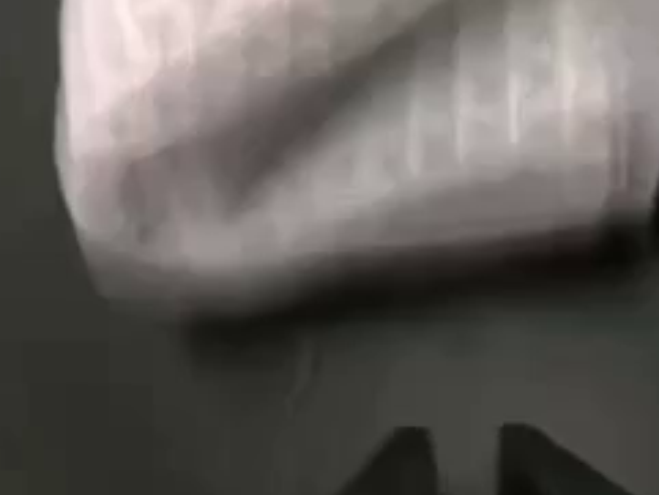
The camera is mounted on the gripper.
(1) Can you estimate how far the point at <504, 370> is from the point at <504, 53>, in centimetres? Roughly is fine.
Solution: 4 cm
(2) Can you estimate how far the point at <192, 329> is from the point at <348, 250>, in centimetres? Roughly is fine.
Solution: 3 cm
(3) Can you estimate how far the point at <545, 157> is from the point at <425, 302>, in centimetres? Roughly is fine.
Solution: 3 cm
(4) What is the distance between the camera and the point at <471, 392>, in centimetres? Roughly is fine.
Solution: 12 cm
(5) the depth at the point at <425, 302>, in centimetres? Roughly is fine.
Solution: 13 cm
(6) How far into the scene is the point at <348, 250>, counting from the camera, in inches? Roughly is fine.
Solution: 5 in
